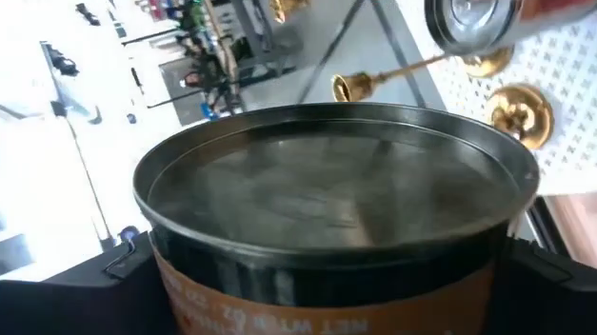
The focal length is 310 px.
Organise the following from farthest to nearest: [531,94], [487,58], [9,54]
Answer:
[9,54]
[487,58]
[531,94]

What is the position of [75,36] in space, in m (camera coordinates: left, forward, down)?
(2.093, 2.868, -1.230)

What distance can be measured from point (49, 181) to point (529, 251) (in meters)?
3.838

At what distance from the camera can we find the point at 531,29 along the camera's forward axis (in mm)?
192

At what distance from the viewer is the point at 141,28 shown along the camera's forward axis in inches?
114.65

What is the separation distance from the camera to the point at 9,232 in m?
2.880

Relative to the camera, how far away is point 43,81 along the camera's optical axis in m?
2.865

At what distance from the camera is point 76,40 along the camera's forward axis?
2.877 metres

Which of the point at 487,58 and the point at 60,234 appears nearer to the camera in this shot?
the point at 487,58

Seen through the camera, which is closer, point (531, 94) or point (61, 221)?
point (531, 94)

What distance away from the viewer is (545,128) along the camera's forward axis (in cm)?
26.9

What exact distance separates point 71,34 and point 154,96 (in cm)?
90.9

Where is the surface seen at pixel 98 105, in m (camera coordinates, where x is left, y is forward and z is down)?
(1.970, 3.012, -0.615)

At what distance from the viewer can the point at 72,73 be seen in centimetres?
291.1

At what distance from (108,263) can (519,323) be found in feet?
0.296

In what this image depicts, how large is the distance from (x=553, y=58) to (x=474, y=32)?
9.8 cm

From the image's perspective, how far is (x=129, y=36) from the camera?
290.5 cm
